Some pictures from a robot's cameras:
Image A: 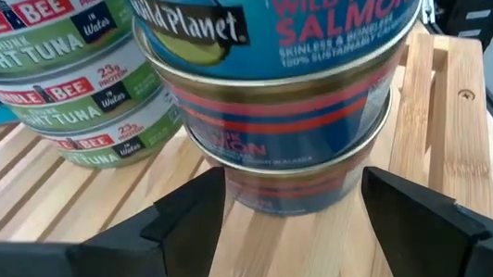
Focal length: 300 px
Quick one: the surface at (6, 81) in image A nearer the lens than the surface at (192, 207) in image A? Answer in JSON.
{"estimate": false}
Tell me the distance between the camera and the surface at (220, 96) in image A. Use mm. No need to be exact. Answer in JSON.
{"estimate_mm": 72}
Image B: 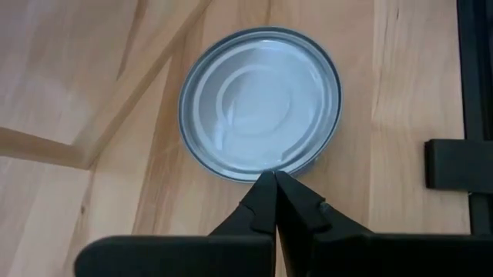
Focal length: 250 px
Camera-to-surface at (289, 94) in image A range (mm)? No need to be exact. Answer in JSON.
{"estimate_mm": 68}
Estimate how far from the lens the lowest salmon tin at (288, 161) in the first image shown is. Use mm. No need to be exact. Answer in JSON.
{"estimate_mm": 94}
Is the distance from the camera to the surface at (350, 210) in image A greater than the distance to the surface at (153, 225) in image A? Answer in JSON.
{"estimate": true}
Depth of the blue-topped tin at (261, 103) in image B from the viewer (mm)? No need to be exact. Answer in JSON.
{"estimate_mm": 127}
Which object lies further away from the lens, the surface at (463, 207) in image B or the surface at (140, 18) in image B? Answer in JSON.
{"estimate": "surface at (140, 18) in image B"}
